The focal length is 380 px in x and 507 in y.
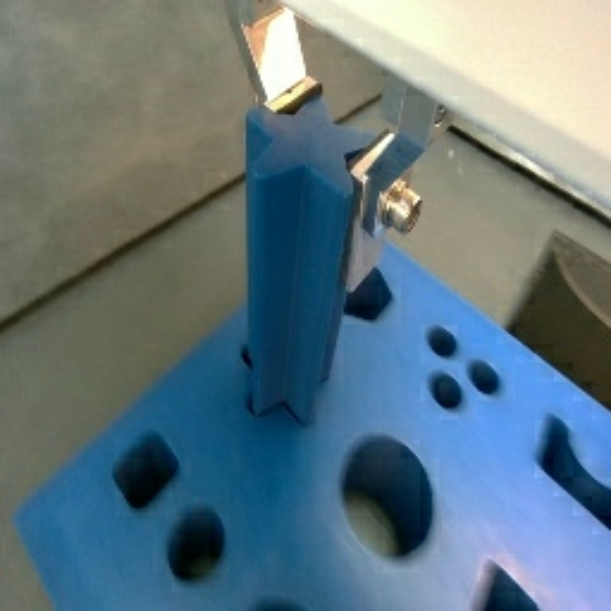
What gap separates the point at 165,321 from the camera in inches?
10.52

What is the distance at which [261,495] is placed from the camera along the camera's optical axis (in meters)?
0.161

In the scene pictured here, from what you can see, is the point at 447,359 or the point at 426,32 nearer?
the point at 426,32

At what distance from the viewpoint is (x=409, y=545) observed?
0.620ft

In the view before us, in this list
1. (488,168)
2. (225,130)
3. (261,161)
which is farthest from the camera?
(488,168)

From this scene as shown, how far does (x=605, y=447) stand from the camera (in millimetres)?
195

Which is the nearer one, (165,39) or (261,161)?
(261,161)

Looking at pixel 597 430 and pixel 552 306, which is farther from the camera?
pixel 552 306

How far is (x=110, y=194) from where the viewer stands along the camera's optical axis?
0.290 m

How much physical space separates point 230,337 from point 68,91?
197 millimetres

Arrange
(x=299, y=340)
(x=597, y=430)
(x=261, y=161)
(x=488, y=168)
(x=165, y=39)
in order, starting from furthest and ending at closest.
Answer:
1. (x=488, y=168)
2. (x=165, y=39)
3. (x=597, y=430)
4. (x=299, y=340)
5. (x=261, y=161)

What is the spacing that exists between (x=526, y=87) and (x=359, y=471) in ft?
0.538

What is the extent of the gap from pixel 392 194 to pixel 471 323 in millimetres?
142

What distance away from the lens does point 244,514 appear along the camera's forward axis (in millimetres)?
156

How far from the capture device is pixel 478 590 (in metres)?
0.151

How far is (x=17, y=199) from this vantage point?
251 mm

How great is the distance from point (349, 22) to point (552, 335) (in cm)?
25.5

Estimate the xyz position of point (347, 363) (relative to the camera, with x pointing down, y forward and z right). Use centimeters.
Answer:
(2.3, 20.4, 2.7)

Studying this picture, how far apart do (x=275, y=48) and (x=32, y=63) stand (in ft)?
0.748

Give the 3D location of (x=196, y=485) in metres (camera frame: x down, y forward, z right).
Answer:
(0.057, 0.160, -0.043)

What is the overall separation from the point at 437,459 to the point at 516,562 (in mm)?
43

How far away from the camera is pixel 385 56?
0.250 feet

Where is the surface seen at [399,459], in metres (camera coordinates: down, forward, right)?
(0.057, 0.187, 0.051)
